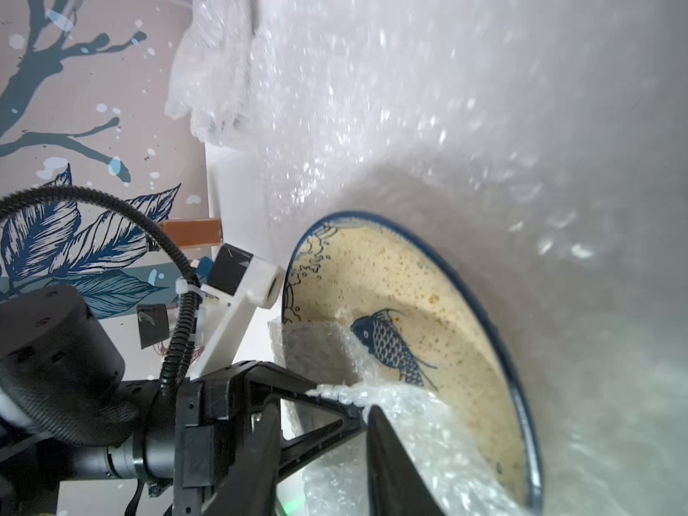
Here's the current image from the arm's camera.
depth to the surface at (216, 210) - 18.6 in
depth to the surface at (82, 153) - 17.4 in
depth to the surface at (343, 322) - 8.2 in
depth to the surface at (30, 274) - 16.7 in
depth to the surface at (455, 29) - 5.3 in
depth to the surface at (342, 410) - 6.8 in
